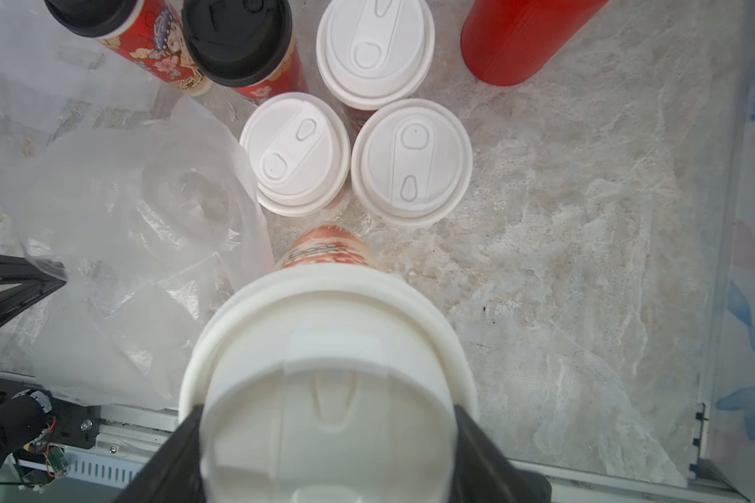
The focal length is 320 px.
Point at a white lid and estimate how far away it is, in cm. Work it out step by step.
Position in the image: (376, 29)
Endpoints: (318, 66), (431, 15)
Size in pixels = √((431 − 318)² + (66 − 15)²) = 124 px
Physical size ≈ 8.9 cm
Depth = focal length × physical size ÷ size in pixels = 320 × 8.9 ÷ 124 = 23.0 cm
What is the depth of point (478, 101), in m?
0.399
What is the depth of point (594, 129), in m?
0.384
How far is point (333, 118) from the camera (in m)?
0.249
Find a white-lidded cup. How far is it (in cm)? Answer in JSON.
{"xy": [294, 140], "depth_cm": 24.3}
